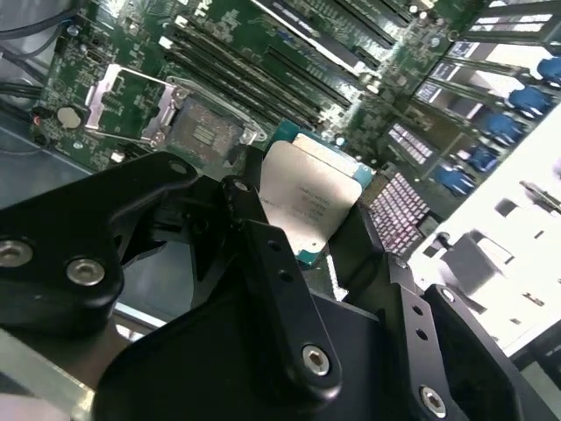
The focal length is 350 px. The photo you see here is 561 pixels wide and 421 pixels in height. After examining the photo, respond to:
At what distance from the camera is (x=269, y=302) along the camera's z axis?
0.069m

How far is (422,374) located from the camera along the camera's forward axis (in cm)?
7.1

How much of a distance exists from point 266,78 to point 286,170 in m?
0.200

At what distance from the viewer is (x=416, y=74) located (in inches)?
12.26

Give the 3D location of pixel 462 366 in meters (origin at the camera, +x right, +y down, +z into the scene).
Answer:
(0.051, 0.044, 0.095)

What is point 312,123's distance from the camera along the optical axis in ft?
1.062

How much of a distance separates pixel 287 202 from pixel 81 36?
27.0 cm

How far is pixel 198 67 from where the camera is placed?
30.4cm

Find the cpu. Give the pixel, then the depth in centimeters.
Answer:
[308, 202], 14.4 centimeters

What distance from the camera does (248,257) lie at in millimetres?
81

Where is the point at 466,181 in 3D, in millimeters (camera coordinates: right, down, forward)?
(119, -17, 219)

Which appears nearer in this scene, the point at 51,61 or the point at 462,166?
the point at 462,166

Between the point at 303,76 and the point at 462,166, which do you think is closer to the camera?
the point at 462,166

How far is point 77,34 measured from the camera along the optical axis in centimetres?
29.2

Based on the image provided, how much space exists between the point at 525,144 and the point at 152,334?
206mm

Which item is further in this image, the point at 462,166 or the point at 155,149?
the point at 155,149

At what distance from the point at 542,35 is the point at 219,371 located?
256mm

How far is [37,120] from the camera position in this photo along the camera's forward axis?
30.7 centimetres
